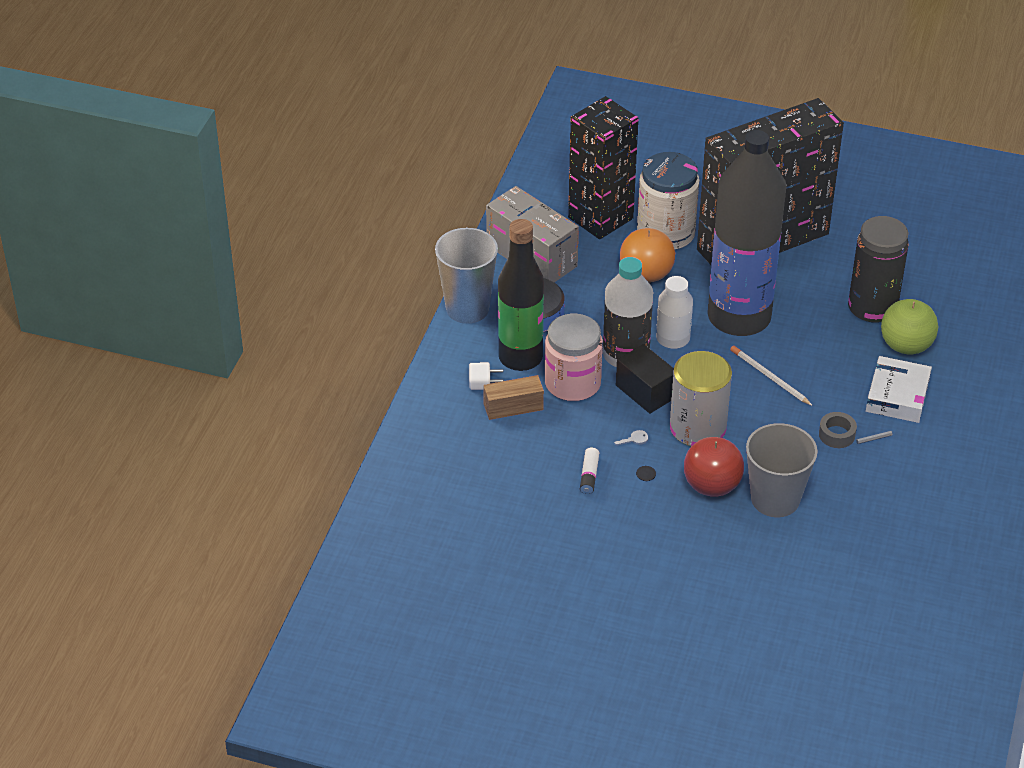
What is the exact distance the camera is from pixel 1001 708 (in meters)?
2.616

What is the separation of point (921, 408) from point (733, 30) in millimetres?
2243

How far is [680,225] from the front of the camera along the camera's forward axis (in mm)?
3140

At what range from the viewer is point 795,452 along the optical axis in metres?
2.824

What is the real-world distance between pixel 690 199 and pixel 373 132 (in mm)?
1747

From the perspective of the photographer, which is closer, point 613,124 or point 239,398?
point 613,124

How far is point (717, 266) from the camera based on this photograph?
299.5 centimetres

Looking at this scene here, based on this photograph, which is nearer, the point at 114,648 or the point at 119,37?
the point at 114,648

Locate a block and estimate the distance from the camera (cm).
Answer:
(645,378), 292.6 cm

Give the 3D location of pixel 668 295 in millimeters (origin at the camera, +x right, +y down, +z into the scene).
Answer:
(209, -118, 2986)

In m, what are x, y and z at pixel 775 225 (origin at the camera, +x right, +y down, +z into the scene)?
(0.344, -0.207, 2.929)

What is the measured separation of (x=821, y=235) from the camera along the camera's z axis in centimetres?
319.4

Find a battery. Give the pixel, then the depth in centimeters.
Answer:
[589,471], 285.4 centimeters

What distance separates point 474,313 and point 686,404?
361 mm

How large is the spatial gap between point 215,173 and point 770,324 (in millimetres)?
1264

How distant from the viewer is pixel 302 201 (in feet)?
15.080

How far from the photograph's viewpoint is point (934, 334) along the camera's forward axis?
2996 mm

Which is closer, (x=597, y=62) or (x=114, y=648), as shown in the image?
(x=114, y=648)

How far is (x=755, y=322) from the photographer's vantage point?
9.977 feet
